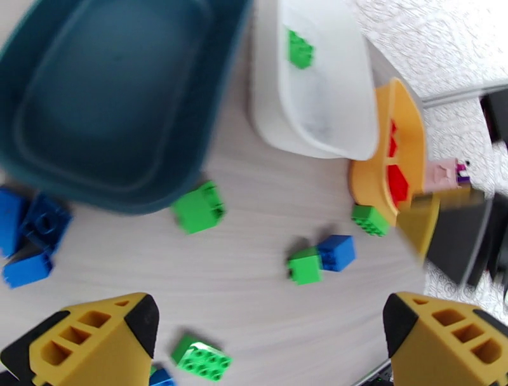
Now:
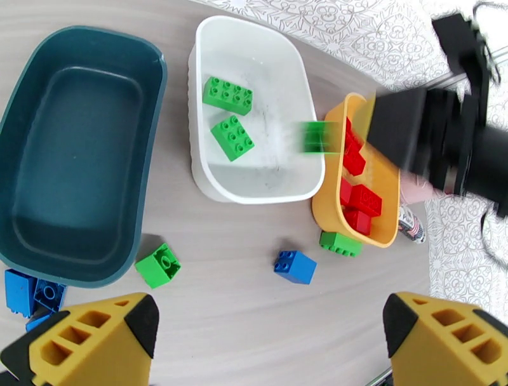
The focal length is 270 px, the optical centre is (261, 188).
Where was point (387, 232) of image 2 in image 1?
hidden
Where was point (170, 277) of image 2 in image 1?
[215, 220]
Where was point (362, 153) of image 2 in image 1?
[395, 138]
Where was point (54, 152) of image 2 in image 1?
[94, 49]
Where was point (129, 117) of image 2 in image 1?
[190, 35]
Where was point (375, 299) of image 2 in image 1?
[384, 287]
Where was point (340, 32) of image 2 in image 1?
[385, 22]
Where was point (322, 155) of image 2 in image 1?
[376, 124]
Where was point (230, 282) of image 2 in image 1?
[269, 241]
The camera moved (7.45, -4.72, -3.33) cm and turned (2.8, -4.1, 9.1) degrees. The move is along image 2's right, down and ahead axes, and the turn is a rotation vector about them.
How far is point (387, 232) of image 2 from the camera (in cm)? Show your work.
Match in image 1: hidden, so can't triangulate
Depth by eye ≈ 41.0 cm
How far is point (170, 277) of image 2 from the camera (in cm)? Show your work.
Match in image 1: (215, 220)
Lens distortion: too large to triangulate
Depth by eye ≈ 25.0 cm
